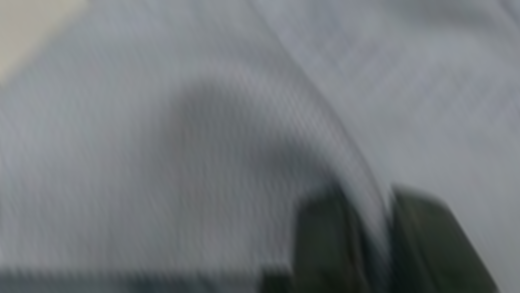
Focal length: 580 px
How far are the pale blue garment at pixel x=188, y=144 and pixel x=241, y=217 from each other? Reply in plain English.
From the pale blue garment at pixel x=188, y=144 to pixel x=241, y=217 it is 0.018 m.
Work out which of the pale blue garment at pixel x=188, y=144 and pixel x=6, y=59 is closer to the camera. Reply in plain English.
Weighing the pale blue garment at pixel x=188, y=144 against pixel x=6, y=59 for camera distance, the nearer is the pale blue garment at pixel x=188, y=144.
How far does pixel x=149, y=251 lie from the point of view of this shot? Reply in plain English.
From the lens, pixel x=149, y=251 is about 0.101 m away.
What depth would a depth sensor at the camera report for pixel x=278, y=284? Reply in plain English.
From where the picture was taken, pixel x=278, y=284 is about 0.091 m away.
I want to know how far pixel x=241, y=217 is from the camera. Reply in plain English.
Pixel x=241, y=217 sits 0.114 m from the camera.
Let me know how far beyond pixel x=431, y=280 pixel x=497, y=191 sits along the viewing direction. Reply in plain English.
Depth-wise, pixel x=497, y=191 exceeds pixel x=431, y=280 by 0.082 m.
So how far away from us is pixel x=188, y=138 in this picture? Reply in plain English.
Relative to the camera, pixel x=188, y=138 sits at a depth of 0.109 m.
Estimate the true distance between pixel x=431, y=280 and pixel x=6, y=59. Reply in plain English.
Measured in 3D, the distance from pixel x=431, y=280 to pixel x=6, y=59 is 0.222 m.
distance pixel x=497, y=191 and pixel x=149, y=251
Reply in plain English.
Pixel x=497, y=191 and pixel x=149, y=251 are 0.102 m apart.
